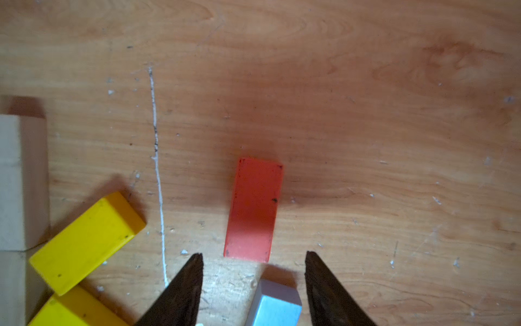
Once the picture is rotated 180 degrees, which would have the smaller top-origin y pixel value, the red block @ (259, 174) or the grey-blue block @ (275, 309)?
The grey-blue block.
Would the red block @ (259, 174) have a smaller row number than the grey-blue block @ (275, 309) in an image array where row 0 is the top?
Yes.
